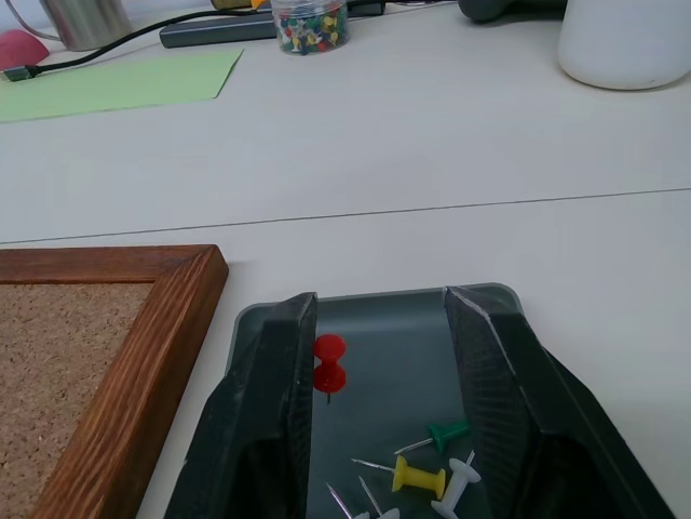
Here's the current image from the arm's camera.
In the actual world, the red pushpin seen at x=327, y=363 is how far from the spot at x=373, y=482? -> 1.5 inches
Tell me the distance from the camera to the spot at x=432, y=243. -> 6.9 inches
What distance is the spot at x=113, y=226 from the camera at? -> 8.2 inches
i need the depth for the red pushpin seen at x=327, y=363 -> 4.0 inches
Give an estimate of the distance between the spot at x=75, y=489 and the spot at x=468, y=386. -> 3.9 inches
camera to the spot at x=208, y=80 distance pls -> 12.9 inches
